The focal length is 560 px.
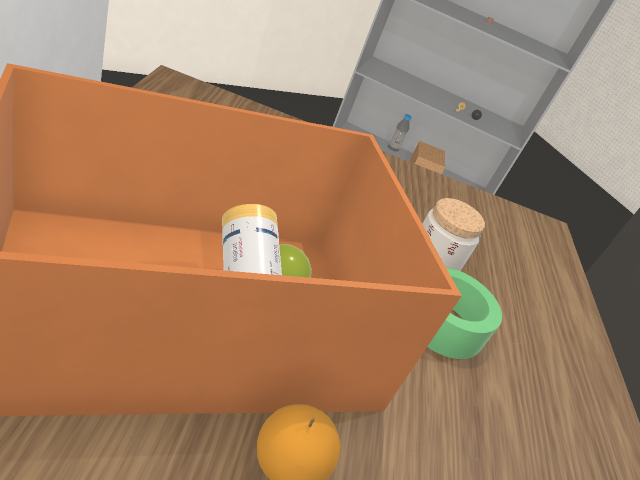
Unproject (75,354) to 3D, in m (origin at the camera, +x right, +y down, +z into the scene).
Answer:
(-0.180, 0.084, 0.410)

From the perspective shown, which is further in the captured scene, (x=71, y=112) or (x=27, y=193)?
(x=27, y=193)

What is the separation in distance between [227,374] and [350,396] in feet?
0.43

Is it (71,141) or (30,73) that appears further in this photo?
(71,141)

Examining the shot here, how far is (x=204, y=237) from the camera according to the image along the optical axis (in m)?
0.68

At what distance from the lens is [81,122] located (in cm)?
55.9

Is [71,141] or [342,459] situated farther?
[71,141]

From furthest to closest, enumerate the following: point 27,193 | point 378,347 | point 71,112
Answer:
point 27,193
point 71,112
point 378,347

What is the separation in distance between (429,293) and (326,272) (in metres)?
0.26

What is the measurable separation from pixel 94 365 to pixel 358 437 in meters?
0.25

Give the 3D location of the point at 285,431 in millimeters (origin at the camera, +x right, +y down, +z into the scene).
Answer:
(-27, 152, 442)

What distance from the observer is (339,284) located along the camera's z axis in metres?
0.43

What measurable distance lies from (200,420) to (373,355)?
16.3 centimetres

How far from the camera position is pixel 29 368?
409mm

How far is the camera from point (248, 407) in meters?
0.51

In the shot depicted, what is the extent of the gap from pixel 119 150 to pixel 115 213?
0.281 feet

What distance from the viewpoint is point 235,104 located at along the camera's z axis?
0.98 metres

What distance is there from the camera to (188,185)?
0.64m

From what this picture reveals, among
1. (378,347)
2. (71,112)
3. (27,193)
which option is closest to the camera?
(378,347)

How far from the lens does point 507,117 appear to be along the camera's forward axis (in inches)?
89.61

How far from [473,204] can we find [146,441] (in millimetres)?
706

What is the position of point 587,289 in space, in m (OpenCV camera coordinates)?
(0.427, 0.078, 0.888)

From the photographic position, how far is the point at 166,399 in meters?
0.47
